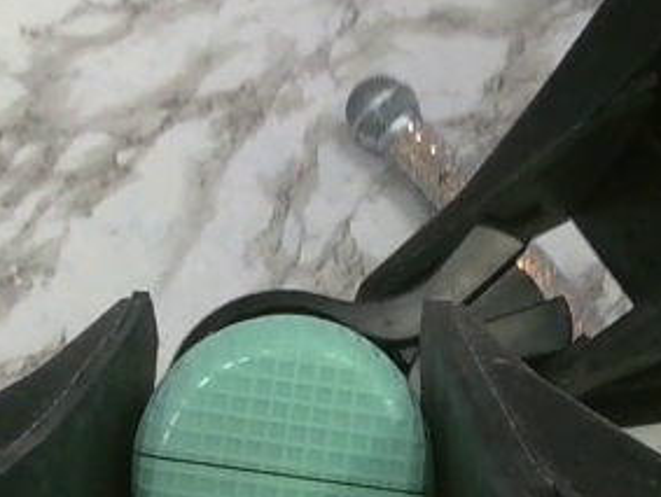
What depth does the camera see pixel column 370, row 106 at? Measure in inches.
24.0 inches
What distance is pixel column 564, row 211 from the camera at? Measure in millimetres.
264 millimetres
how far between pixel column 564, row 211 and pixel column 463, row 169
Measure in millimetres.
346 millimetres
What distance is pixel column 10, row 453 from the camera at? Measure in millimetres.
86 millimetres
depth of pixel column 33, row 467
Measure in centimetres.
8.7 centimetres
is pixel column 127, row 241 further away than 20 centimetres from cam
yes
